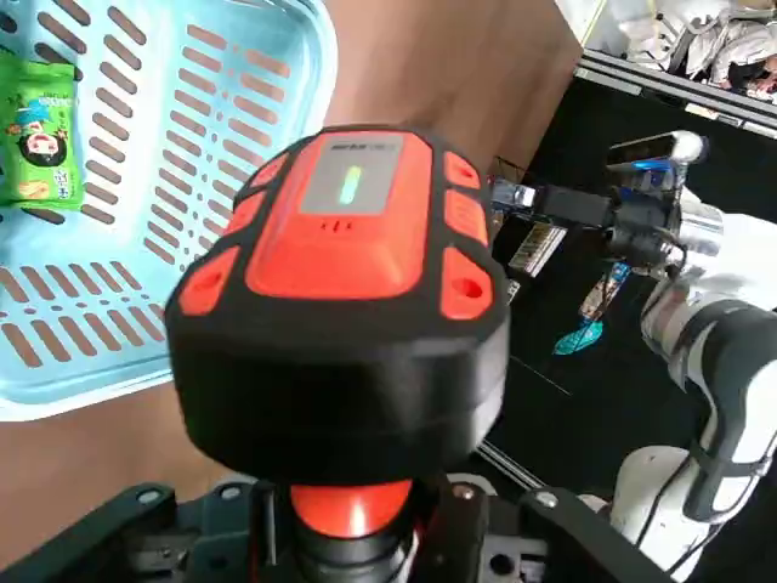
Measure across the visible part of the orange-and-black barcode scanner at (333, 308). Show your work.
Real size: about 5.7 cm
Edge pixels: (168, 332), (503, 284)
Size in pixels = sqrt((503 - 168)^2 + (332 - 284)^2) = 338 px
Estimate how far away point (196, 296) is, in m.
0.080
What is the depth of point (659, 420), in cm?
118.6
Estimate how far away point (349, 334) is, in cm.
7.0
